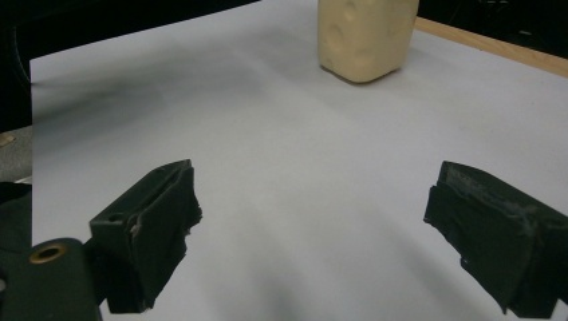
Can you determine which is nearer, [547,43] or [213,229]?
[213,229]

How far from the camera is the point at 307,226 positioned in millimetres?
198

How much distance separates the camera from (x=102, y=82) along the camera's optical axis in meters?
0.377

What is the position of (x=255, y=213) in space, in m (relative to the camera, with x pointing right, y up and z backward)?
(-0.020, -0.038, -0.209)

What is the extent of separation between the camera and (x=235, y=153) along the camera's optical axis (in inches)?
10.14

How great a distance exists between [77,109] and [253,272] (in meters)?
0.297

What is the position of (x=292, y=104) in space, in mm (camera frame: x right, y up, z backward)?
(10, 58, -307)

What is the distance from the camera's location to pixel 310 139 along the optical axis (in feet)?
0.865

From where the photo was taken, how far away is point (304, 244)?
0.620ft

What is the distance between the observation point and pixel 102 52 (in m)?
0.449

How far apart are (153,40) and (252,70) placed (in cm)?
21.1

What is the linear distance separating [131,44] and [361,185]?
0.438 m

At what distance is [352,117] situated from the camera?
285mm

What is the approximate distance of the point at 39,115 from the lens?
328mm

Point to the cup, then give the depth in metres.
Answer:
(366,38), 0.284 metres

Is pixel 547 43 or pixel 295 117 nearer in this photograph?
pixel 295 117

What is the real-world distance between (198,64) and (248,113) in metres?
0.143

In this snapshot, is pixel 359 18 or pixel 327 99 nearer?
pixel 359 18
